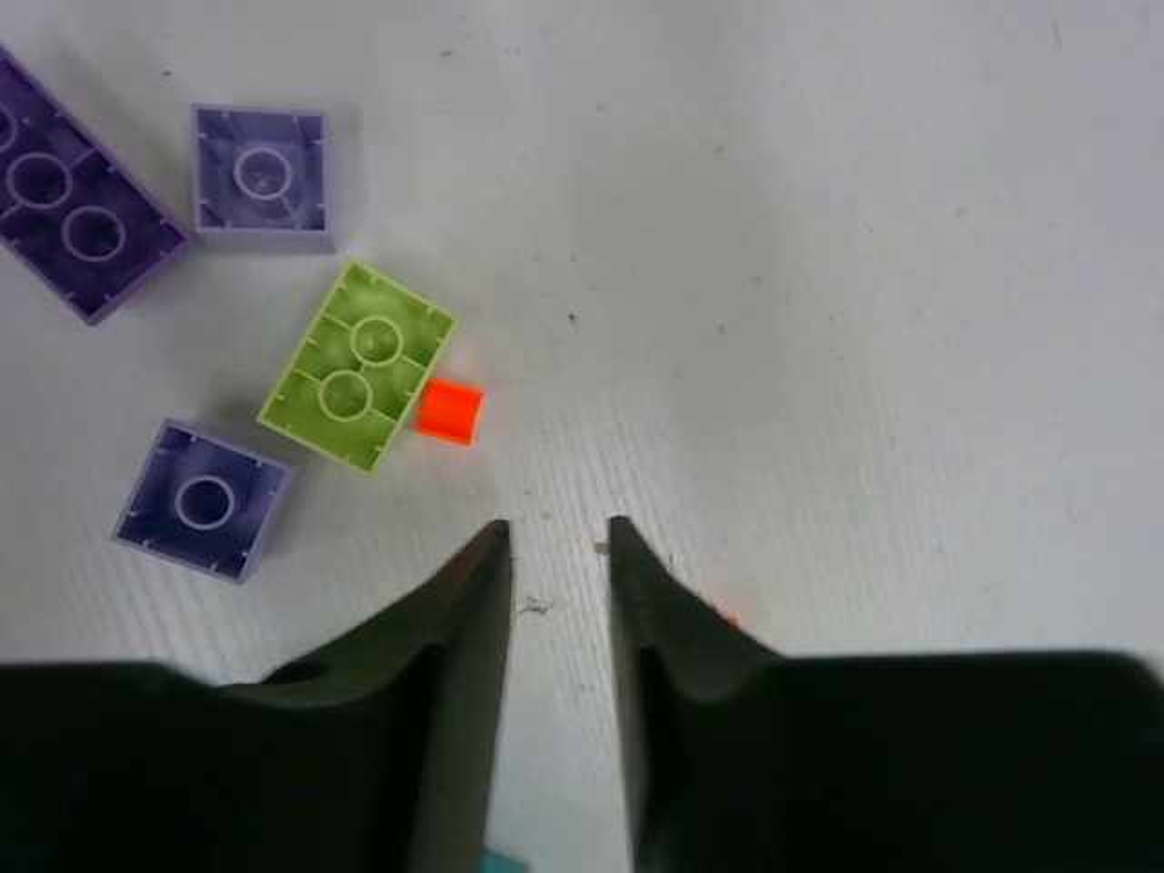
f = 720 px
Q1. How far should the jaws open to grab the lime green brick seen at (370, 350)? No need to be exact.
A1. 0.03 meters

